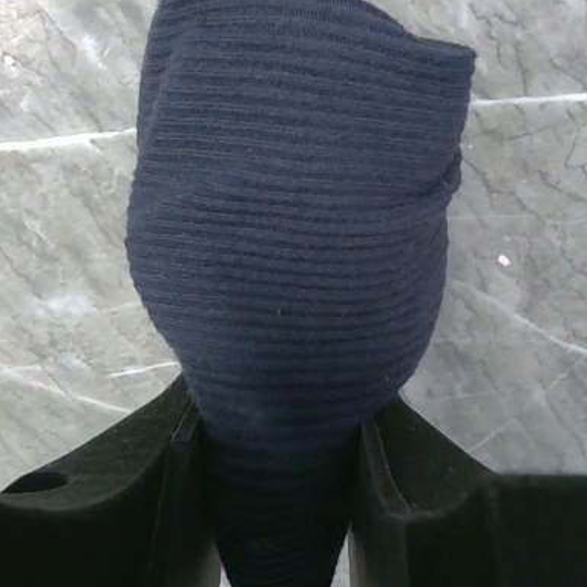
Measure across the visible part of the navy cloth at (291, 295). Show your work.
True span ≈ 4.5 cm
Opposite edges: (132, 276), (438, 314)
Apparent span = √((438 - 132)² + (314 - 276)²) = 308 px
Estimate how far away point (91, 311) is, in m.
0.212
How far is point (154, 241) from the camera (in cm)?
9.1
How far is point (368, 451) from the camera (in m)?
0.087
